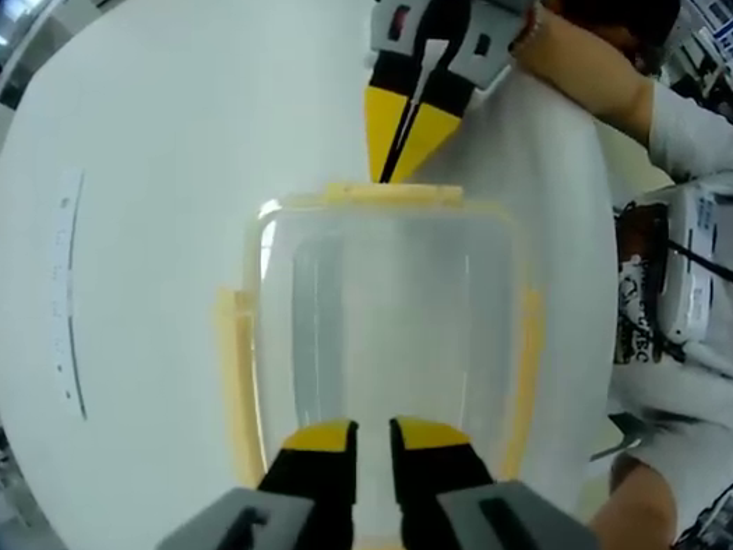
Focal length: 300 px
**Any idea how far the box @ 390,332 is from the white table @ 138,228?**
23.3 centimetres

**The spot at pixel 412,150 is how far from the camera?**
12.6 centimetres

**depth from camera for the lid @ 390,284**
19.8 centimetres

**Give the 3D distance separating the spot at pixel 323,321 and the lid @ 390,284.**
5.2 centimetres

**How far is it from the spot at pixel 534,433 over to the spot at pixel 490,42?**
27.9 centimetres

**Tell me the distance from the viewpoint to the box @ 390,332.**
19.7 centimetres

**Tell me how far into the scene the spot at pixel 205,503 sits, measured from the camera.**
19.0 centimetres

